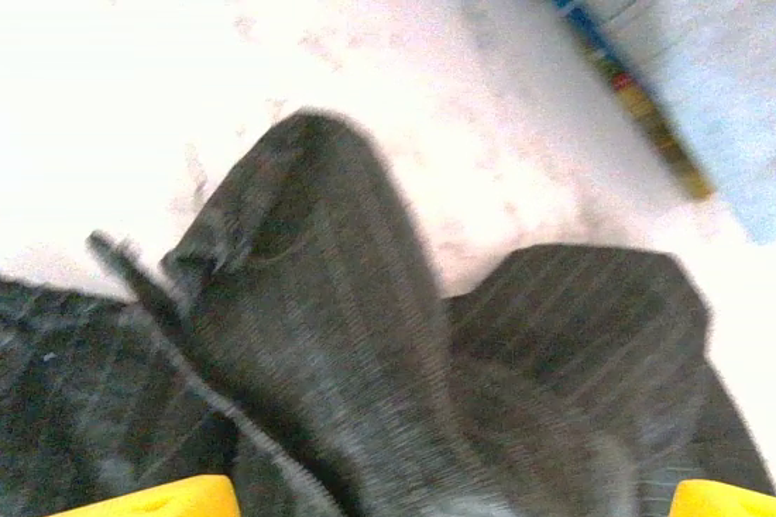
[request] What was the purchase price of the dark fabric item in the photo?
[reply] The photo does not show what the fabric item cost.
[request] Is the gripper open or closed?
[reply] It is open.
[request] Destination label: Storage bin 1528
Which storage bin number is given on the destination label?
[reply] Storage bin 1528
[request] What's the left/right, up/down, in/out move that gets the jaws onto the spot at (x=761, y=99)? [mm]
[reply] Right: 140mm, up: 43mm, forward: 208mm.
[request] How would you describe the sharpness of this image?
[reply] The image is noticeably blurred.
